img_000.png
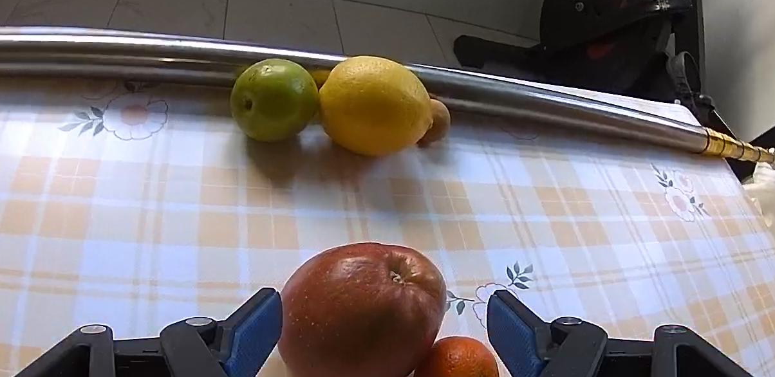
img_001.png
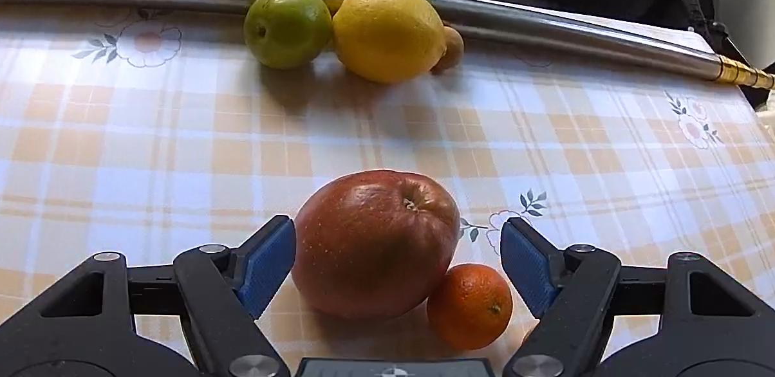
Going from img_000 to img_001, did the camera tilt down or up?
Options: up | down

down

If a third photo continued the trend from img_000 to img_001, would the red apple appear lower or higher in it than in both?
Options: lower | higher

higher

